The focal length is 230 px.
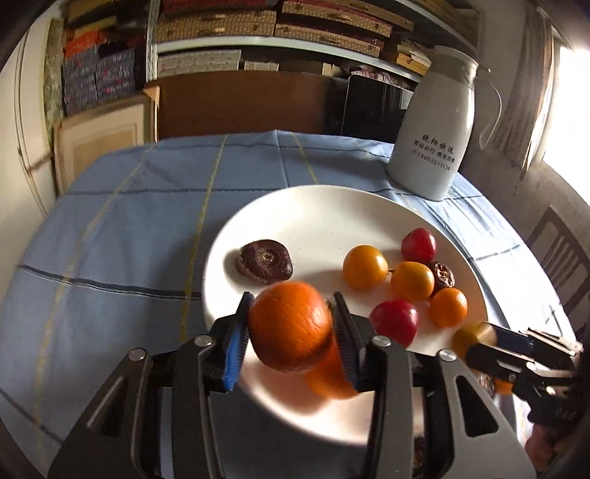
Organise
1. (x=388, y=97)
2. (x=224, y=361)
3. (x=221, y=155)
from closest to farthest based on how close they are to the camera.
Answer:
(x=224, y=361) < (x=221, y=155) < (x=388, y=97)

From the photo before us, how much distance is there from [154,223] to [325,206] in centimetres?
20.0

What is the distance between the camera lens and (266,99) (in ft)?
2.891

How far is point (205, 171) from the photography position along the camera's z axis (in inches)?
12.81

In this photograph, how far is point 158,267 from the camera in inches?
7.40

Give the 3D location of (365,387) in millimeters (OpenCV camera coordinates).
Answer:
(25, 49, 63)

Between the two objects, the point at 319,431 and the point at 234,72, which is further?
the point at 234,72

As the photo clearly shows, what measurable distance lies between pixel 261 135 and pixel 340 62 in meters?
0.875

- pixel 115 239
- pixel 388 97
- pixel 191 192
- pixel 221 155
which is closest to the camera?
pixel 115 239

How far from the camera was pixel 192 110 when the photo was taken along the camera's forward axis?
824 mm

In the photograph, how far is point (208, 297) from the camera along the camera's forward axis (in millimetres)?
134

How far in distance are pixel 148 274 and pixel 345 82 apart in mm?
1143

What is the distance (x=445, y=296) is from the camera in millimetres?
156

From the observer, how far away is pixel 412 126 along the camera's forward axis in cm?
32.0

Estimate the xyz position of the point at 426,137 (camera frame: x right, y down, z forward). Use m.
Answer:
(0.229, -0.179, 0.305)

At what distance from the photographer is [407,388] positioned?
0.051 m

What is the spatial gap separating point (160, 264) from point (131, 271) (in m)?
0.032

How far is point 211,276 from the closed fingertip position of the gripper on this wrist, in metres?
0.059

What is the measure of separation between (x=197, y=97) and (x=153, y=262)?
37.21 inches

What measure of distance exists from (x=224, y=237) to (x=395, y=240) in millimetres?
189

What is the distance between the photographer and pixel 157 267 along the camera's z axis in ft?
0.616

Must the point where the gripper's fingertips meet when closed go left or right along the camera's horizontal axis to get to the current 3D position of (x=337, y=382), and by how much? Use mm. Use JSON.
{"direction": "right", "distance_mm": 24}

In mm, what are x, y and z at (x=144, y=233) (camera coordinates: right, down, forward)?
(-164, -11, 216)

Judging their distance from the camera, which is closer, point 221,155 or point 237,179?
point 237,179

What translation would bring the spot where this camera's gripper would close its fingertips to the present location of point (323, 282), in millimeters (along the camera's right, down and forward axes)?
(28, 0, 64)

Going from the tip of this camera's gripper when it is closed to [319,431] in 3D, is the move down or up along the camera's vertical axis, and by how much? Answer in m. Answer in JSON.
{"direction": "down", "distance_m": 0.060}

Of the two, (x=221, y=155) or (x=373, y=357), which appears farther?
(x=221, y=155)
